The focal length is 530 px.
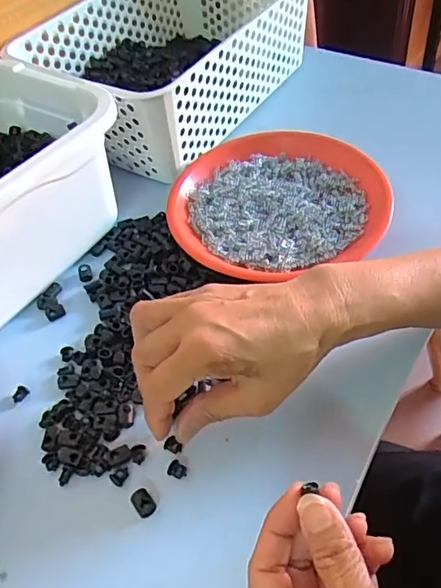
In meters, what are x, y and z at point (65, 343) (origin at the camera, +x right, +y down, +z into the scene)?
(-0.118, 0.037, 0.417)

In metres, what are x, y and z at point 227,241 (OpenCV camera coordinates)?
(0.006, -0.045, 0.454)

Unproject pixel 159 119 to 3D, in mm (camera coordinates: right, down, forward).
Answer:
(-53, -154, 461)

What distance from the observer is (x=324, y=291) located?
32.4 centimetres

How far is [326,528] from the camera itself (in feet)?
0.832

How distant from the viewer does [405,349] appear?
1.236ft

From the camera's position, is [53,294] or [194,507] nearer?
[194,507]

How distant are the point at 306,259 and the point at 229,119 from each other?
0.661 feet

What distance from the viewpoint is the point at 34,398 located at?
389 mm

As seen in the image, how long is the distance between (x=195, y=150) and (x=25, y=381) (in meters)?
0.265

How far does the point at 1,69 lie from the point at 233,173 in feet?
0.745

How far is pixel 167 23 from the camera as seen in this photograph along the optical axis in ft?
2.165

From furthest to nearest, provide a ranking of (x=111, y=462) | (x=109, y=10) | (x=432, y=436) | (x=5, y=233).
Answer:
(x=432, y=436) > (x=109, y=10) > (x=5, y=233) > (x=111, y=462)

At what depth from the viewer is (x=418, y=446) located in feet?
3.437

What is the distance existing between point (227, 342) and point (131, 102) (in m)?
0.253

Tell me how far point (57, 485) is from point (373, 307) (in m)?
0.225

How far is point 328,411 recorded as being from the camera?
1.180 feet

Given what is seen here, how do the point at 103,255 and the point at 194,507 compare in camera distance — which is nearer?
the point at 194,507

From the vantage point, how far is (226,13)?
2.138ft

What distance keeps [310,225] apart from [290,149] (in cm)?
11.2

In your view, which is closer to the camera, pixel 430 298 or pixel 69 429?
pixel 430 298

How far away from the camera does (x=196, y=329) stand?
11.97 inches

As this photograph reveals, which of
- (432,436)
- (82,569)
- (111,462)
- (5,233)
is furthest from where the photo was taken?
(432,436)
